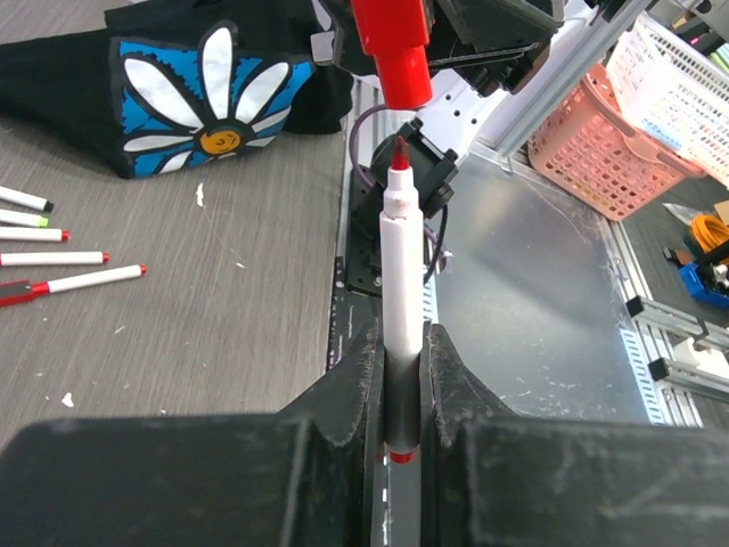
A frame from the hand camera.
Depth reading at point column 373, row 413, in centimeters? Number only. 10.3
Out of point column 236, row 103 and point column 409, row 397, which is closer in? point column 409, row 397
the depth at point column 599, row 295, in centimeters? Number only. 75.8
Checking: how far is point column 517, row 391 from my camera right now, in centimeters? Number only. 55.9
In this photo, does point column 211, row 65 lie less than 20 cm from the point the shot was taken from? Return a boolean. False
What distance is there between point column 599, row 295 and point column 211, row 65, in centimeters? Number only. 63.7
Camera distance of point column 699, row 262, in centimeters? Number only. 298.2
